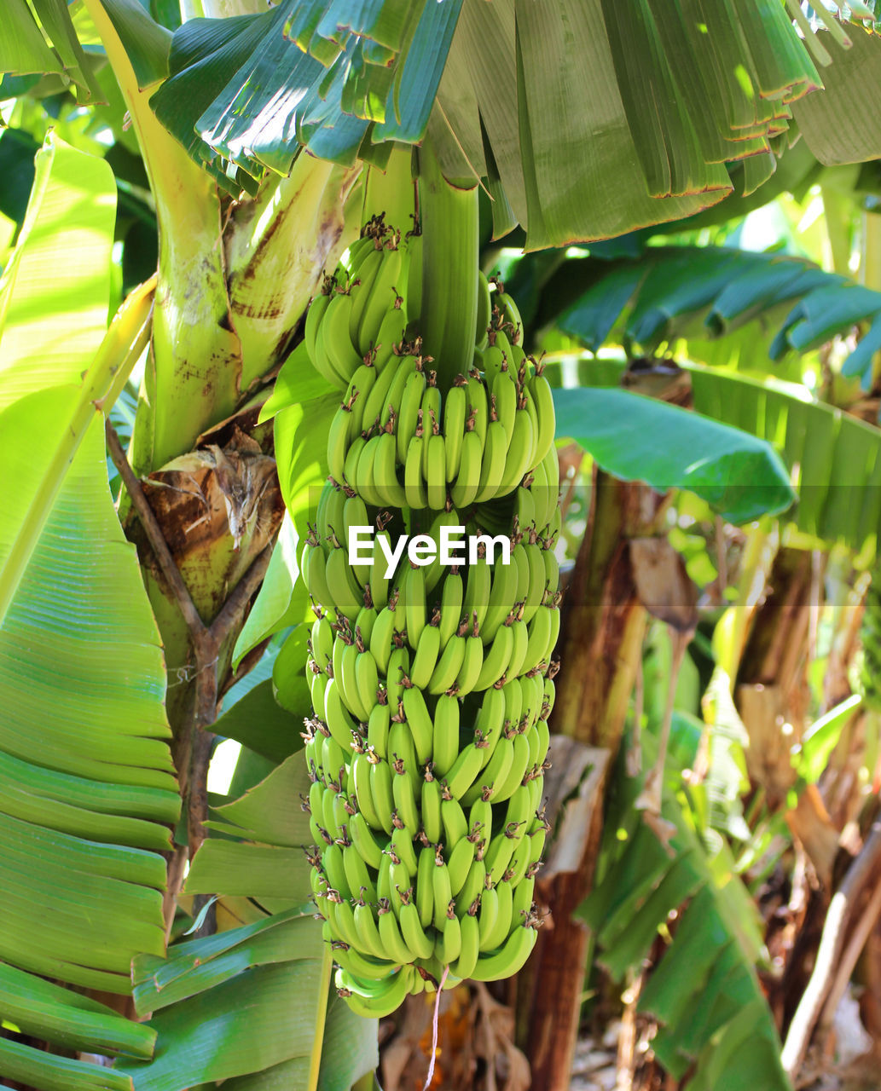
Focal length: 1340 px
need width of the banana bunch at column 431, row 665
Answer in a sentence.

I'd estimate 0.33 m.

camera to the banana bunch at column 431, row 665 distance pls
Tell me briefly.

About 1.77 m.

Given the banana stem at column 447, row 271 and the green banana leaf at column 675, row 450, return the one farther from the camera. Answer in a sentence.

That's the green banana leaf.

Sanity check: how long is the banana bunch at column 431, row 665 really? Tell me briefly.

1.01 m or so.

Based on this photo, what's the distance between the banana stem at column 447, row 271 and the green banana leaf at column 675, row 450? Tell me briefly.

~0.98 m

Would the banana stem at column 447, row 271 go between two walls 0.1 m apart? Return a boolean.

True

